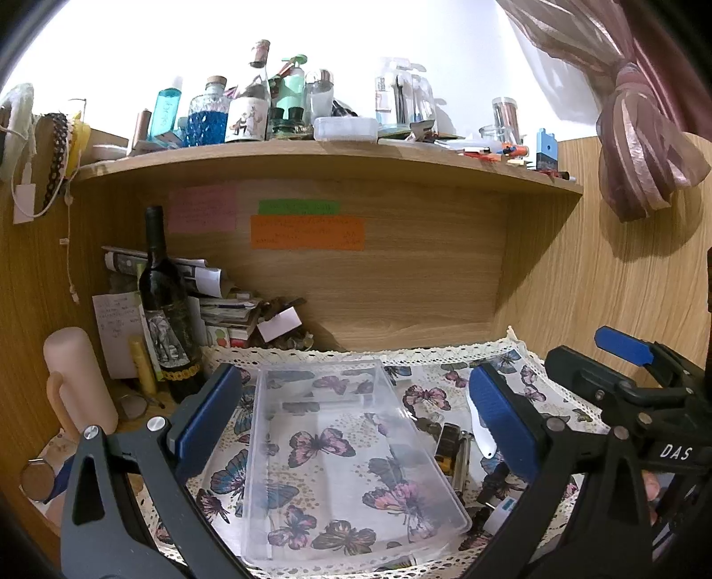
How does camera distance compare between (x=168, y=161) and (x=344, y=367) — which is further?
(x=344, y=367)

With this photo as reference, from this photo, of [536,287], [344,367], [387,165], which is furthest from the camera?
[536,287]

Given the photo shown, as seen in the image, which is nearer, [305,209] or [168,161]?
[168,161]

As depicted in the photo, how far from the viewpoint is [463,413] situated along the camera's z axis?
1.153 ft

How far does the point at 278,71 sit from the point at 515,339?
0.66 metres

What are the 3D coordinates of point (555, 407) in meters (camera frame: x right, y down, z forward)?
(0.326, 0.194, 0.327)

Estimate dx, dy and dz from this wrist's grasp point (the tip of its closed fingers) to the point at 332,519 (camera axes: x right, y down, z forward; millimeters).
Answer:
(-22, 185, 60)

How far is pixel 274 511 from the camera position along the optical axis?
19.1cm

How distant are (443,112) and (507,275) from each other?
0.38m

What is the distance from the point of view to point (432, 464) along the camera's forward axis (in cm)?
19.2

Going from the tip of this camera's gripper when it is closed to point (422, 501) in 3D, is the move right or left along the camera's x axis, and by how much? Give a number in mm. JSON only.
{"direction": "right", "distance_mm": 70}

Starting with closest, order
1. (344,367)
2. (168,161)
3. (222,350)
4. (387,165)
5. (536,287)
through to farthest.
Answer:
(168,161)
(387,165)
(344,367)
(222,350)
(536,287)

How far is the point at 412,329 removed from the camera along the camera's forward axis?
0.56m

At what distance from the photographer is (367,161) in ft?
0.94

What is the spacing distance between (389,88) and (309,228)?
296mm

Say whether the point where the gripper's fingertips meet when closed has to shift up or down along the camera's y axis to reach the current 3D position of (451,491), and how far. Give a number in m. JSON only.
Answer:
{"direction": "down", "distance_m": 0.127}

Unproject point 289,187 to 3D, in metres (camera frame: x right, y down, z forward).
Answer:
(-0.116, -0.178, 0.453)

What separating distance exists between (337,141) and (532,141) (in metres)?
0.45

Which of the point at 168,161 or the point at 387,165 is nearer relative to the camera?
the point at 168,161

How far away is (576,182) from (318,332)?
1.805 feet

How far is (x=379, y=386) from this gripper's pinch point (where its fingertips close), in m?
0.23

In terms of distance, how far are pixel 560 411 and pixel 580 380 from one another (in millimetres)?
351

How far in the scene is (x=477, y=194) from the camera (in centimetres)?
49.8

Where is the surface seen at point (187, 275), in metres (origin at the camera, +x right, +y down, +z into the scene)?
(-0.246, -0.019, 0.348)

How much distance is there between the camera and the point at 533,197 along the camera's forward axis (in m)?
0.42

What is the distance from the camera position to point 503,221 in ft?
1.71

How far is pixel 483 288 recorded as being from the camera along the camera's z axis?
22.03 inches
